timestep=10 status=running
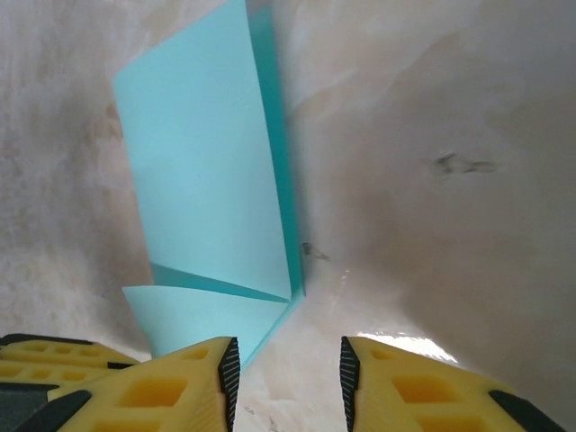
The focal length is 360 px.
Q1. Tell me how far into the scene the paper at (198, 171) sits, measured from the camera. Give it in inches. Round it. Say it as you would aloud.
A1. six inches

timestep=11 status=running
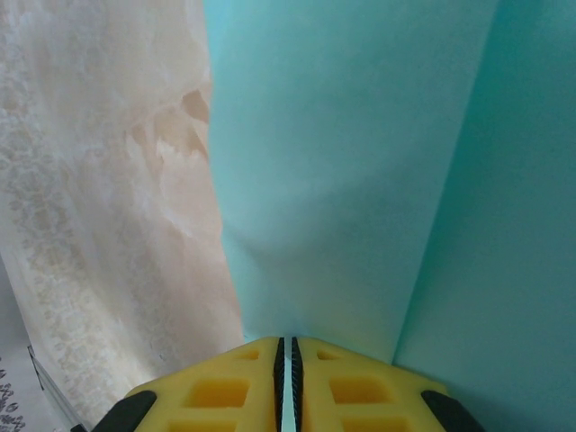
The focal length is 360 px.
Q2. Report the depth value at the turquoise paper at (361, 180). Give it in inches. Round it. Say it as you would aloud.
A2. three inches

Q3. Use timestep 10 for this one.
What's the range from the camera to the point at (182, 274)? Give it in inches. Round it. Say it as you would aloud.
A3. seven inches

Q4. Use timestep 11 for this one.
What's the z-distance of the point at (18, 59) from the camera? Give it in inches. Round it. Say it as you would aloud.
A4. eight inches

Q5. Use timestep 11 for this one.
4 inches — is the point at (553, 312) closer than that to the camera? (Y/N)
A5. Y

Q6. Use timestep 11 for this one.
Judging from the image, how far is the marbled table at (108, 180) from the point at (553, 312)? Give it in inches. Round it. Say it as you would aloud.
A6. six inches

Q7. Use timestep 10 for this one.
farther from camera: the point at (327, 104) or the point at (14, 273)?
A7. the point at (14, 273)

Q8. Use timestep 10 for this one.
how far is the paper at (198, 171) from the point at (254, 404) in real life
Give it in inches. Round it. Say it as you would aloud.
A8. four inches

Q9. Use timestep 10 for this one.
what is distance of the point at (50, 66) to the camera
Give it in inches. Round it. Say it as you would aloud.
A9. nine inches

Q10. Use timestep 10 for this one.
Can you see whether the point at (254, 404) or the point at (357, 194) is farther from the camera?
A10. the point at (254, 404)

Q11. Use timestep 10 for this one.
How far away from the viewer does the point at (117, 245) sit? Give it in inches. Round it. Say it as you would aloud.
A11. eight inches

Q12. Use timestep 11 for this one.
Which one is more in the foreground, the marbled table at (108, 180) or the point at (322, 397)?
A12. the point at (322, 397)

